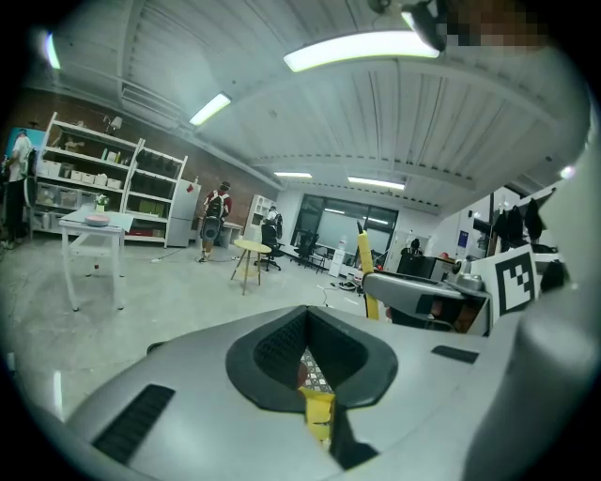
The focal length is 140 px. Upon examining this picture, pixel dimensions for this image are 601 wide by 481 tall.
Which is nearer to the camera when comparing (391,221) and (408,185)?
(408,185)

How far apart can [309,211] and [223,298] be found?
13.317 feet

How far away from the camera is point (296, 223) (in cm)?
523.6

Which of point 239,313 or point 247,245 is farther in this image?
point 247,245

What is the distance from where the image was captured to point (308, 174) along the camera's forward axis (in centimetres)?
340.5

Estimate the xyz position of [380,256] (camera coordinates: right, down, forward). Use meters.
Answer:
(2.485, 0.564, 4.191)

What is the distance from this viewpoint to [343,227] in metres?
4.637

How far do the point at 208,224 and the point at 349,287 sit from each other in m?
3.418

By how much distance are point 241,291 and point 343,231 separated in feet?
11.961

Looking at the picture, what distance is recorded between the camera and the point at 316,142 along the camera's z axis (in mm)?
2507

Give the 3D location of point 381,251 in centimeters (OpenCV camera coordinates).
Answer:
(250.4, 38.1, 417.3)

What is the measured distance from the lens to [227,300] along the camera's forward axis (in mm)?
1669

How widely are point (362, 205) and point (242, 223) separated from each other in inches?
159.91

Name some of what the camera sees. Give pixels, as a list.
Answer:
- yellow box (319, 414)

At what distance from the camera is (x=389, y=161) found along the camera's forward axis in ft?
7.588

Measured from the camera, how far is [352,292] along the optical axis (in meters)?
3.172

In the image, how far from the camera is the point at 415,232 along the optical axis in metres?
3.557

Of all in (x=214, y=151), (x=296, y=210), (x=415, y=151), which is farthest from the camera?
(x=296, y=210)
